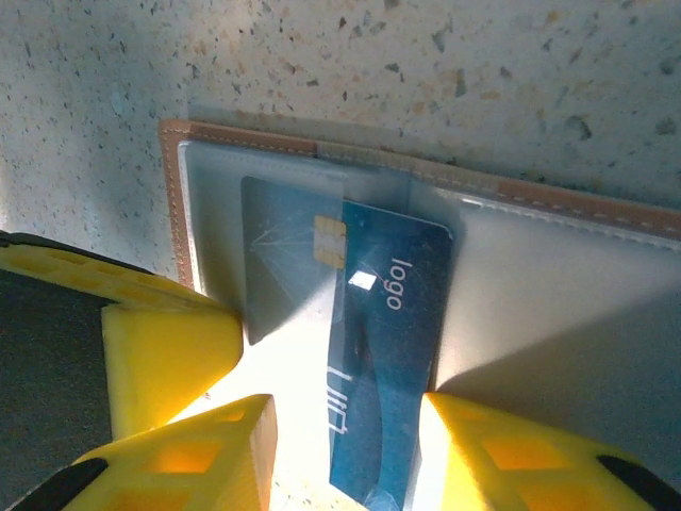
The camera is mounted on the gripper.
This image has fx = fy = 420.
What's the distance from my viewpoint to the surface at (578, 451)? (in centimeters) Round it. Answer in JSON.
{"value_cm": 6}
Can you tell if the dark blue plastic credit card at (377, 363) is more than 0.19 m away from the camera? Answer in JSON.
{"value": false}
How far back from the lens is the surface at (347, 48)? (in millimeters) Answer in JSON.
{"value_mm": 87}
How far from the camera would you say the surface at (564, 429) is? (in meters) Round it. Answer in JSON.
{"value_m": 0.08}
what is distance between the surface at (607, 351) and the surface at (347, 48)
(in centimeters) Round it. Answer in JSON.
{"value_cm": 8}
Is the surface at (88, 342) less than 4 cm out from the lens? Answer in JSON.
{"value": false}
